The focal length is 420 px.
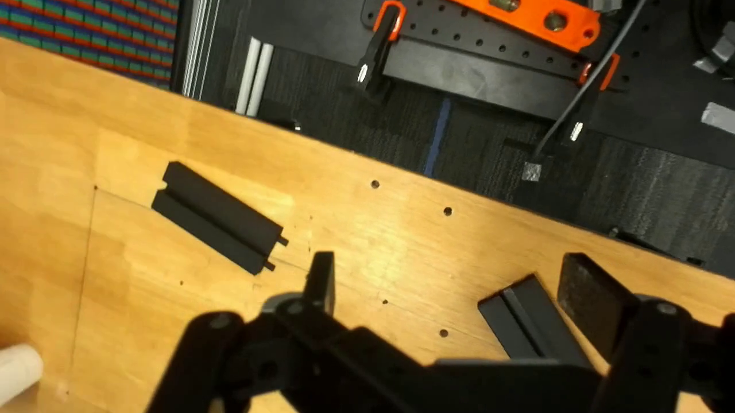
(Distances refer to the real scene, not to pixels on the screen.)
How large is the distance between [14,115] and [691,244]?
1480 mm

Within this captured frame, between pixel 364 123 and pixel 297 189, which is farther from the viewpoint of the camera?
pixel 364 123

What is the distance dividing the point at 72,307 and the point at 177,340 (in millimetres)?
169

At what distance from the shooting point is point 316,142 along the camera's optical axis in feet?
1.48

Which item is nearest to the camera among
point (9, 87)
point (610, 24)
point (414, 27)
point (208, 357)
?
point (208, 357)

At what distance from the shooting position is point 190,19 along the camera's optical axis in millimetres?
1373

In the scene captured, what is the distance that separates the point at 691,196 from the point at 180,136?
49.26 inches

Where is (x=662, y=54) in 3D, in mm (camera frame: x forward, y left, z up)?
(419, -291, 154)

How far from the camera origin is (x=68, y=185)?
545 mm

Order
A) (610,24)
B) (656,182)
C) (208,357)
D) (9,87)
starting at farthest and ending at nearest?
(656,182) → (9,87) → (610,24) → (208,357)

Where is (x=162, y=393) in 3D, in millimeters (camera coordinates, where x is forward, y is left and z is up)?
(85, 42, -37)

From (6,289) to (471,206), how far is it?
26.15 inches

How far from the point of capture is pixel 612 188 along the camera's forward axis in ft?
3.83

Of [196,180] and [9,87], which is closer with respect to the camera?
[196,180]

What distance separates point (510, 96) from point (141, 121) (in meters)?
0.43

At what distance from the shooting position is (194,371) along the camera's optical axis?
9.0 cm

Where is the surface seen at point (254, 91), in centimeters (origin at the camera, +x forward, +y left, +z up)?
(136.6, 37.2, 38.2)

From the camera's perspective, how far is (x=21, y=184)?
565mm

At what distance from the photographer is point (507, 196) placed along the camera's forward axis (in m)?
1.25

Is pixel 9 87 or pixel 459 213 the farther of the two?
pixel 9 87

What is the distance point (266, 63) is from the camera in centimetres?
135.6

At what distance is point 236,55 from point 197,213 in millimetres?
1037

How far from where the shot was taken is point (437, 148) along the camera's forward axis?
1.27m
